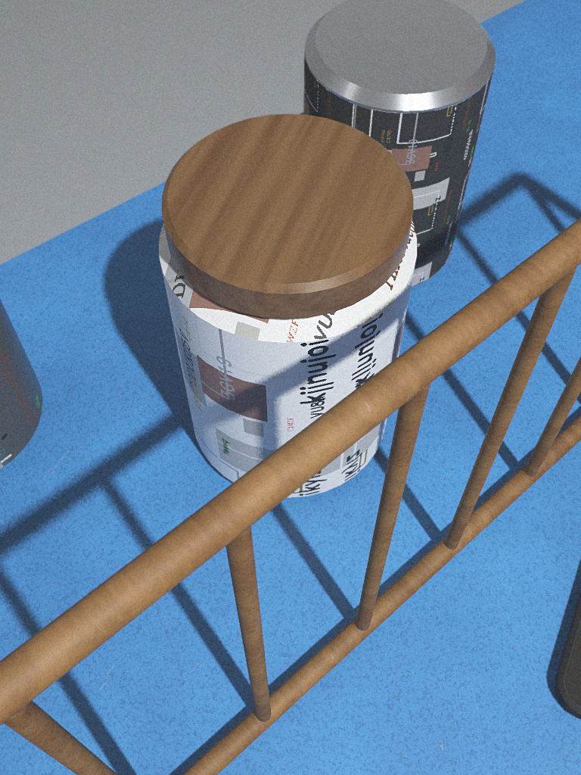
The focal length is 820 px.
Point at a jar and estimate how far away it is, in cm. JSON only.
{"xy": [284, 281], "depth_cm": 22.4}
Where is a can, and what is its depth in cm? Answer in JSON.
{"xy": [408, 99], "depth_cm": 29.8}
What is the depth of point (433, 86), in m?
0.300
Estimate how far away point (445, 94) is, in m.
0.299
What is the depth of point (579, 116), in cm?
45.8
